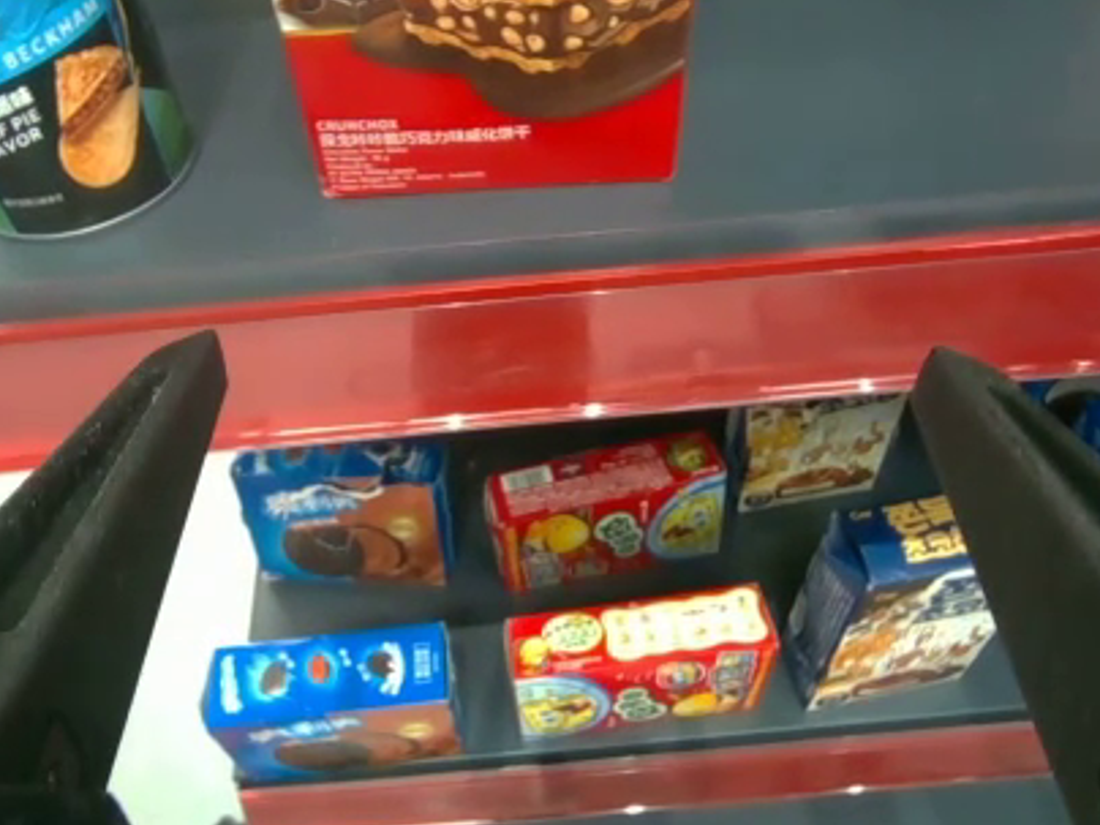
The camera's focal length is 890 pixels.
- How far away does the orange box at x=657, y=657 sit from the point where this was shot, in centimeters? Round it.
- 47 centimeters
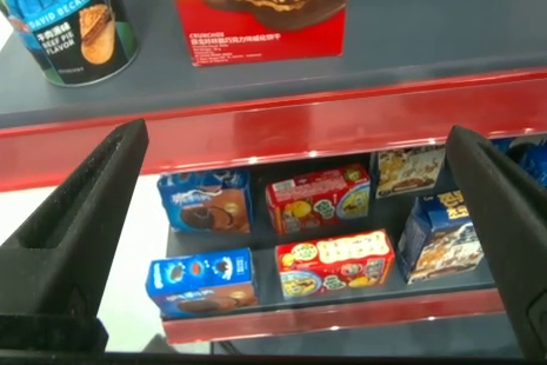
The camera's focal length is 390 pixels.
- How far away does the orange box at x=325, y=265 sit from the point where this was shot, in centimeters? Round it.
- 48 centimeters
